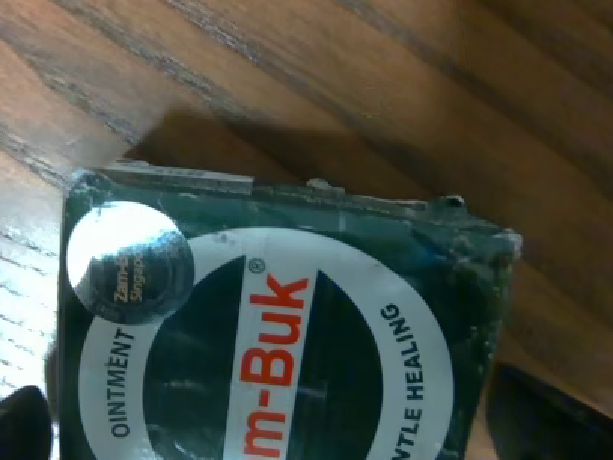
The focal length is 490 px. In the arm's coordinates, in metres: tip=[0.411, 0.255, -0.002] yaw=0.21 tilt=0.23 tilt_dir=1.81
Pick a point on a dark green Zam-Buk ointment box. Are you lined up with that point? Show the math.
Dark green Zam-Buk ointment box: pixel (276, 349)
Spot straight below the gripper: (255, 422)
Gap right in the image ~ 0.003 m
Gap up in the image ~ 0.025 m
Image right, in the arm's axes = (cos(yaw), sin(yaw)) = (cos(0.21), sin(0.21)) = (0.978, 0.208)
Image up, in the arm's axes = (-sin(yaw), cos(yaw)) = (-0.208, 0.978)
Move = gap right * image right + gap up * image up = 0.003 * (0.978, 0.208) + 0.025 * (-0.208, 0.978) = (-0.002, 0.025) m
Goal = tip + move = (0.411, 0.255) + (-0.002, 0.025) = (0.409, 0.280) m
Distance to move = sqrt((-0.002)**2 + 0.025**2) = 0.025 m
Lined up (within 0.02 m)? 0.025 >= 0.02, so no
